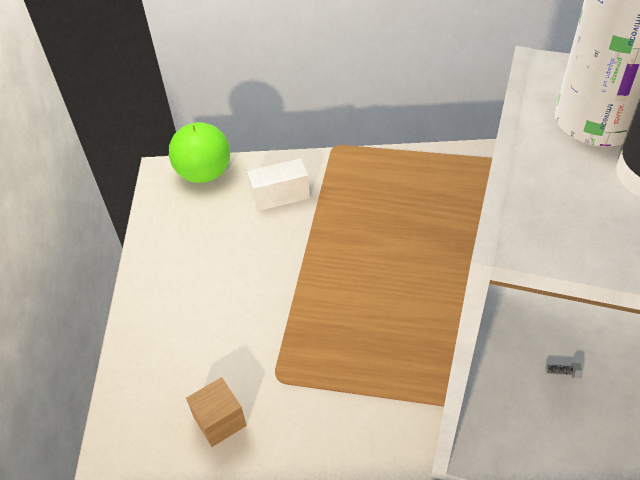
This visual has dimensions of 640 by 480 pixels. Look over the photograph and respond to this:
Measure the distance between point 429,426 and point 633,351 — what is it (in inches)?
9.33

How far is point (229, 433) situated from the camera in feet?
2.354

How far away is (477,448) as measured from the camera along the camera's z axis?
68.4cm

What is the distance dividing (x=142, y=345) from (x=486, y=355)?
38.7 cm

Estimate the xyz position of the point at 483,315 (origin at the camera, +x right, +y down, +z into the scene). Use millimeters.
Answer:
(185, 85, 787)

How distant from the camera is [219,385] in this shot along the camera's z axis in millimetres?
714

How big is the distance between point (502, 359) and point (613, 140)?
330mm

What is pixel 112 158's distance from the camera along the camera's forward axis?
7.109 feet

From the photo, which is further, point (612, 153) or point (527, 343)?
point (527, 343)

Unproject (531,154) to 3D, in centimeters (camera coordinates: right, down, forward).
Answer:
(15.0, -6.1, 49.4)

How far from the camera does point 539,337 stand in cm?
76.4

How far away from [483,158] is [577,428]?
41.5 centimetres

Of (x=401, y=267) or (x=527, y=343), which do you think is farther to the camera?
(x=401, y=267)

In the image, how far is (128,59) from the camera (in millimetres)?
2519

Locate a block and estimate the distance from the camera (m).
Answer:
(216, 411), 0.695 m

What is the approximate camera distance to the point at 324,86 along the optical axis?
123.9 cm

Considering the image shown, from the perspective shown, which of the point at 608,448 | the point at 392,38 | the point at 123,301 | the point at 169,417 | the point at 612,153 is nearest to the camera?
the point at 612,153

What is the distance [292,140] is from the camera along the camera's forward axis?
1331 mm
